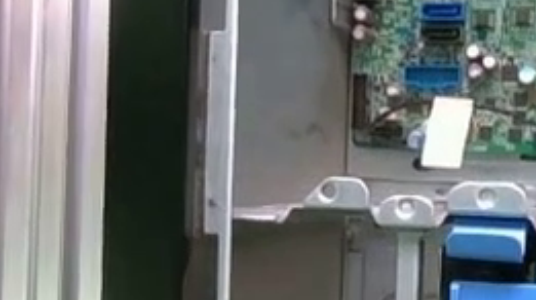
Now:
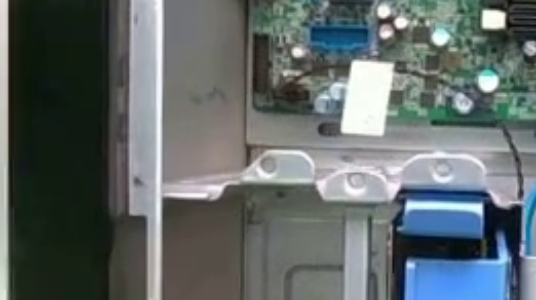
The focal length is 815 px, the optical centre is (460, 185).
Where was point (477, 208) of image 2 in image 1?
[518, 234]
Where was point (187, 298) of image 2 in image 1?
out of view
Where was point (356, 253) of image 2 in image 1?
[407, 274]
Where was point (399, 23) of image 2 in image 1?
[487, 62]
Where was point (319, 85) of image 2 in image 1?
[413, 122]
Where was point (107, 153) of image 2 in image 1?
[185, 177]
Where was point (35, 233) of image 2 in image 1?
[124, 247]
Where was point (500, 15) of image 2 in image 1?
out of view
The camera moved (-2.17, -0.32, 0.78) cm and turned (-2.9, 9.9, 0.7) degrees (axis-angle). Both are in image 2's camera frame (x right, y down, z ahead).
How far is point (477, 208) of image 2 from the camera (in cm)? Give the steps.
In image 1: (518, 234)
Lens distortion: small
Without the rotation = (518, 234) rotated by (2.9, -9.9, -0.7) degrees = (377, 193)
Parallax in x = 377 − 477 = -100 px
Pixels from centre = 377 − 460 = -83 px
Depth = (focal length × move right − pixels from centre × move ahead) ÷ parallax = (815 × (-2.17) − (-83) × 0.78) ÷ (-100) = (-1768.55 − (-64.74)) ÷ (-100) = -1703.81 ÷ (-100) = 17.0 cm
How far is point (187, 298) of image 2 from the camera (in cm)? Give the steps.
In image 1: out of view, so can't triangulate
Depth by eye ≈ 26.1 cm
